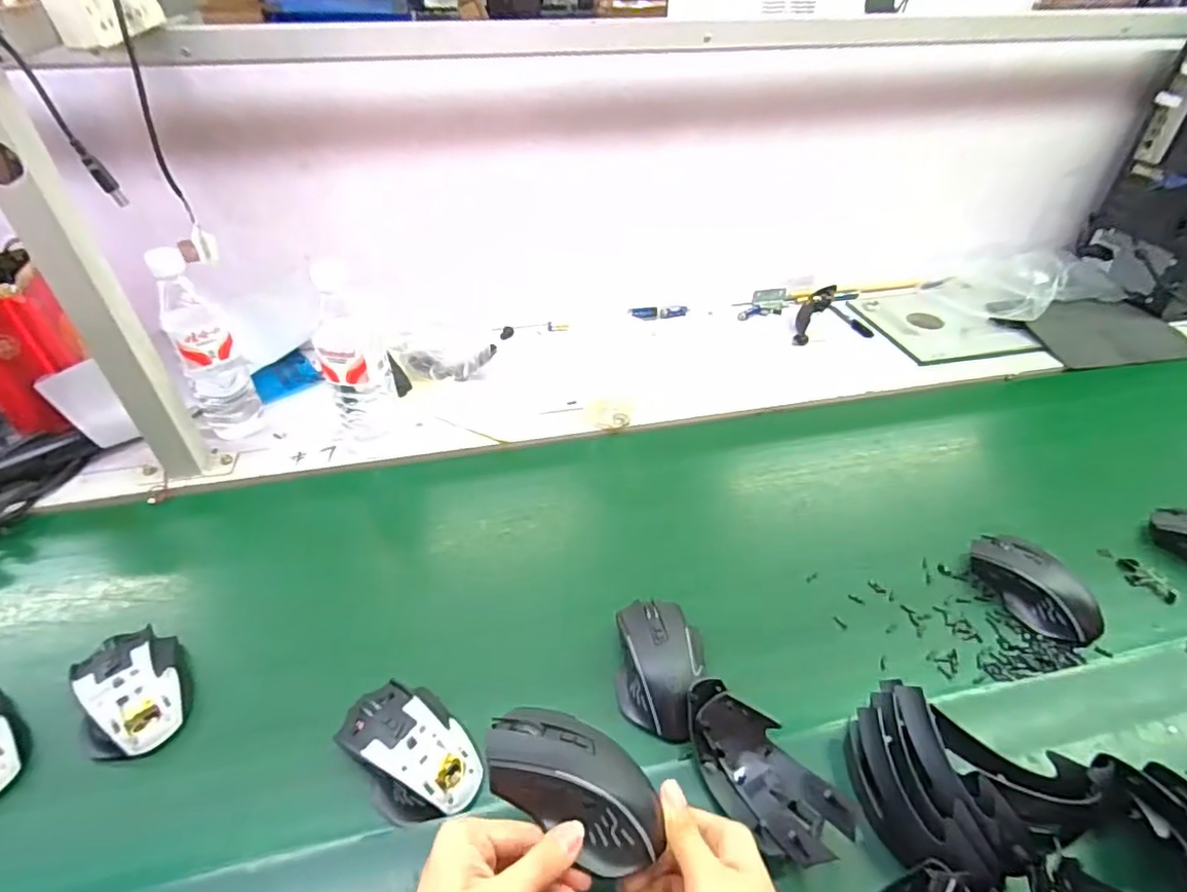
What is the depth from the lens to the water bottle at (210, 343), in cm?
69.6
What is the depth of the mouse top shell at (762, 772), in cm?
42.5
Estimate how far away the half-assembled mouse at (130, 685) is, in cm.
48.4
